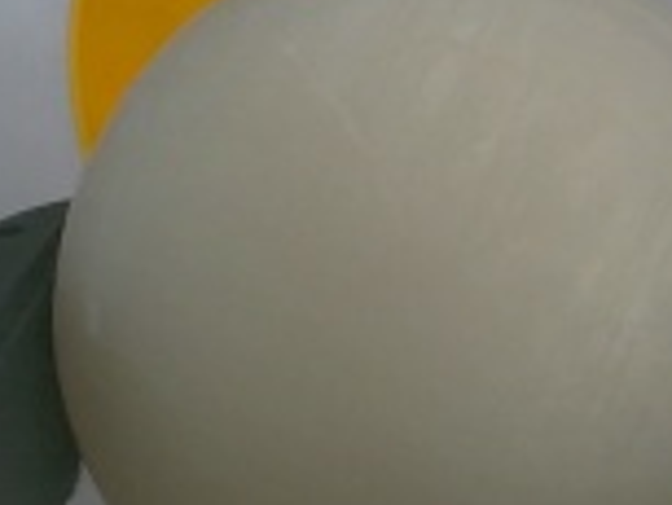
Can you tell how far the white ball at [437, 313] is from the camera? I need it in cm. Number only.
6
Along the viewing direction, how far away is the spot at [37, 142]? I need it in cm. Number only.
19
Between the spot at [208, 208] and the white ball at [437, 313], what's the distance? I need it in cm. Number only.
2
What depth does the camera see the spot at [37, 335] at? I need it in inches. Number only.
3
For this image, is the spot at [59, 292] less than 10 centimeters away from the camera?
Yes
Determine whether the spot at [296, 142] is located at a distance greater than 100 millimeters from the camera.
No
